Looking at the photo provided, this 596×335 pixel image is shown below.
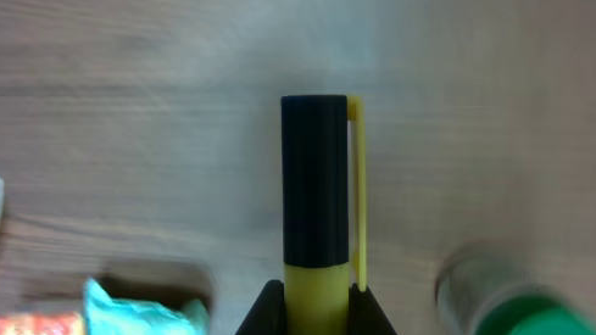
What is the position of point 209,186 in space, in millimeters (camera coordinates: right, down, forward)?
(-58, 13, 264)

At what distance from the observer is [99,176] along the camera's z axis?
261 millimetres

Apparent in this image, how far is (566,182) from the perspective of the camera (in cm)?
26.8

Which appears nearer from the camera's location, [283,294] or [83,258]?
[283,294]

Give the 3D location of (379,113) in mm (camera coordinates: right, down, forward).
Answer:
(54, -35, 256)

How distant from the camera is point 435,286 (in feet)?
0.93

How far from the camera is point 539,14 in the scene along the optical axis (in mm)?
244

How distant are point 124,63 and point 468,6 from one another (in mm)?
218

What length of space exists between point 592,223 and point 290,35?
25.5 centimetres

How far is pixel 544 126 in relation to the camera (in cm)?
26.0

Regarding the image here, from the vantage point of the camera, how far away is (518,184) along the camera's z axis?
0.880 feet

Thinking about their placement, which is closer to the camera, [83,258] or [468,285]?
[468,285]

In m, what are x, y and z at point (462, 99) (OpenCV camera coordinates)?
(0.110, -0.045, 0.255)

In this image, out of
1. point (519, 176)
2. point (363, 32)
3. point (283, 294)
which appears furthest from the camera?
point (519, 176)

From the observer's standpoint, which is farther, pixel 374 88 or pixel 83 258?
pixel 83 258

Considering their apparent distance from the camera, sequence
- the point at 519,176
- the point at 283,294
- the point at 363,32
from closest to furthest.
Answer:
the point at 283,294 → the point at 363,32 → the point at 519,176

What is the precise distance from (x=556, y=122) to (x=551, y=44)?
0.05m

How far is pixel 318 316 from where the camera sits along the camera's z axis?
7.8 cm

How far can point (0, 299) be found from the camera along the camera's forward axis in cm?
27.8

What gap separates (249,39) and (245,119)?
0.05m

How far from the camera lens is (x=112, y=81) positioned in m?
0.25

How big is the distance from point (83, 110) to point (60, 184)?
0.05 meters

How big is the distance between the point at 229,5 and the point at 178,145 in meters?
0.09
